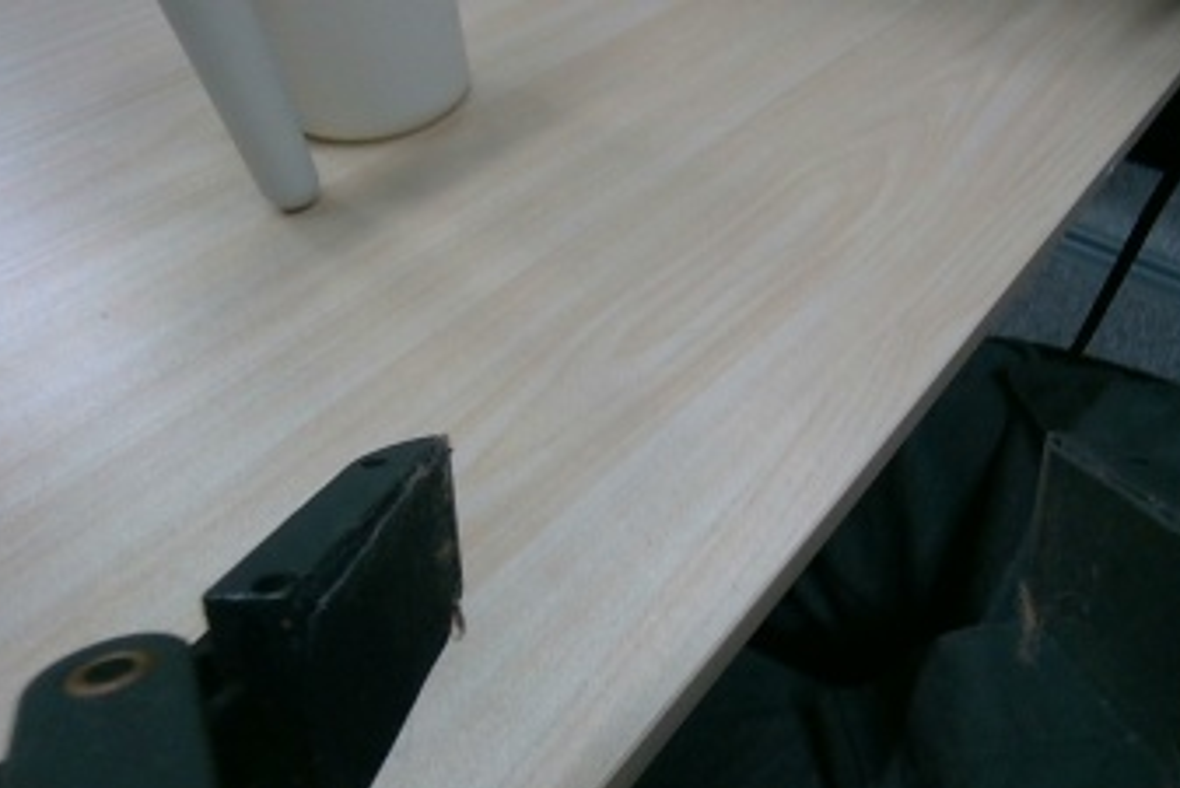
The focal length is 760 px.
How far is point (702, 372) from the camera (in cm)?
18.9
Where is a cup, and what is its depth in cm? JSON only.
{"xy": [376, 57], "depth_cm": 23.5}
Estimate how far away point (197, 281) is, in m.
0.209
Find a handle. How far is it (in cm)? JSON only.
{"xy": [246, 92], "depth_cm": 19.9}
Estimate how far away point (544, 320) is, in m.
0.200
